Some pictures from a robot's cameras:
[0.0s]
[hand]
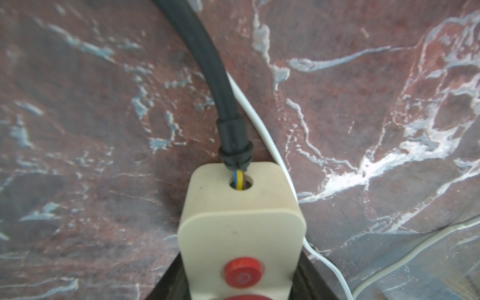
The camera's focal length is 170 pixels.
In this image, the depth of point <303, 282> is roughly 7.0 centimeters.
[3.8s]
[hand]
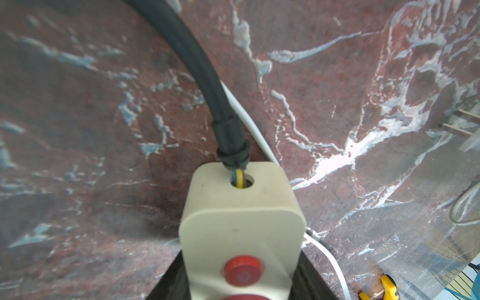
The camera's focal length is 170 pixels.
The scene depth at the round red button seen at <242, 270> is 6.6 centimeters.
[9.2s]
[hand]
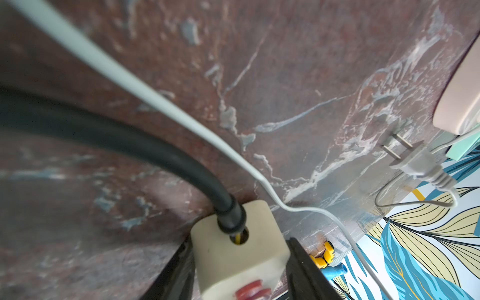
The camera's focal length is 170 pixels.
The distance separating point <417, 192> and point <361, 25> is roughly 69.7 centimeters.
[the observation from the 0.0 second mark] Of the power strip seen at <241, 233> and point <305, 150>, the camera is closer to the power strip seen at <241, 233>.
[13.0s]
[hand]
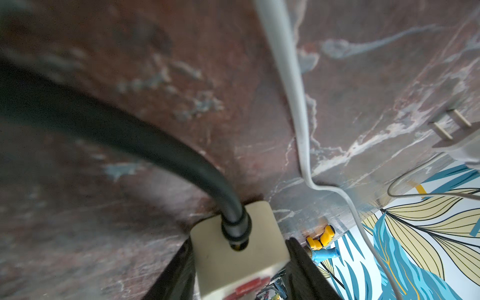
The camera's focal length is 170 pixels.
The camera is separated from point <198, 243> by 8.2 centimeters.
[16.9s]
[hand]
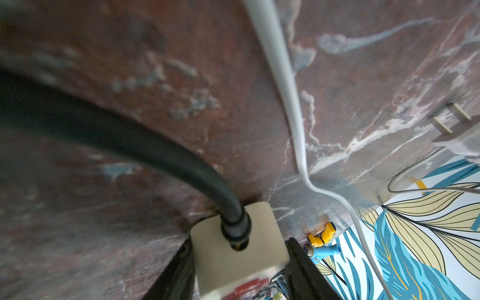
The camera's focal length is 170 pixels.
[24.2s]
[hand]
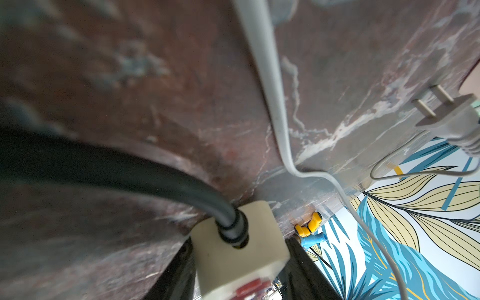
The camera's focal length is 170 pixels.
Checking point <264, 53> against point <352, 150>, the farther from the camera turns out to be point <352, 150>.
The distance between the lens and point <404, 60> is 7.2 centimeters.
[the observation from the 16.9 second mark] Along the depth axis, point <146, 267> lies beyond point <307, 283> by 3.2 centimeters.
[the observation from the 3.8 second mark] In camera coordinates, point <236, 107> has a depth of 7.3 centimeters.
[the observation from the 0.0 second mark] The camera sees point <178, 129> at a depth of 6.9 centimeters.
